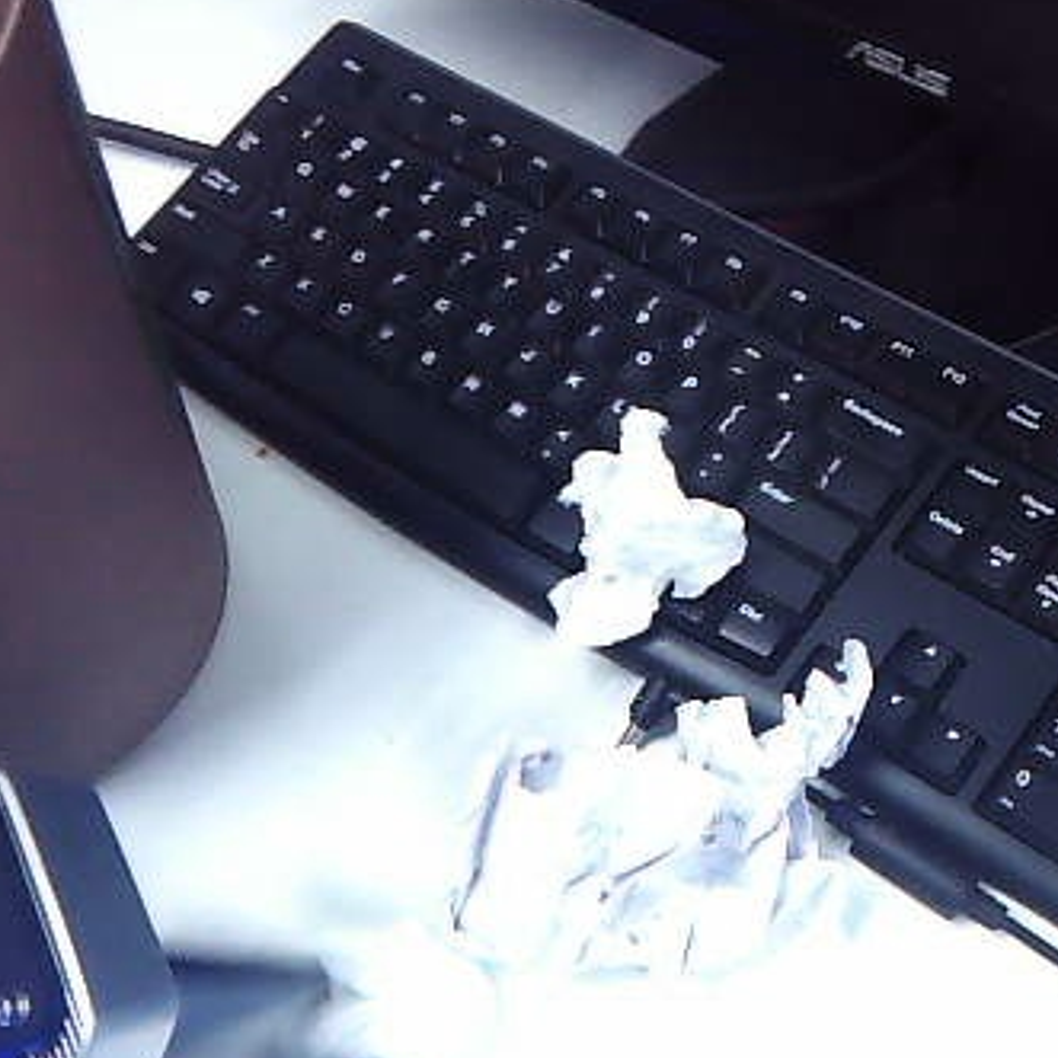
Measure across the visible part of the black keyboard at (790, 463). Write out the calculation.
Real size ≈ 15.0 cm
Edge pixels: (676, 691), (877, 291)
Size in pixels = √((877 − 676)² + (691 − 291)²) = 448 px
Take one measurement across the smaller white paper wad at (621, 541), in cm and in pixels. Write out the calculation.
Real size ≈ 4.9 cm
Edge pixels: (570, 477), (666, 596)
Size in pixels = √((666 − 570)² + (596 − 477)²) = 153 px
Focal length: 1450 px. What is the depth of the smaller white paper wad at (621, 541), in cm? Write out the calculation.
Depth = focal length × real size ÷ size in pixels = 1450 × 4.9 ÷ 153 = 46.4 cm
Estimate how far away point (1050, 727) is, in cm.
41.9
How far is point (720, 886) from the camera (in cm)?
42.0
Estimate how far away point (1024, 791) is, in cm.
41.4
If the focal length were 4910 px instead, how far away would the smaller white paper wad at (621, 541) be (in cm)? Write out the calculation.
Depth = focal length × real size ÷ size in pixels = 4910 × 4.9 ÷ 153 = 157.2 cm
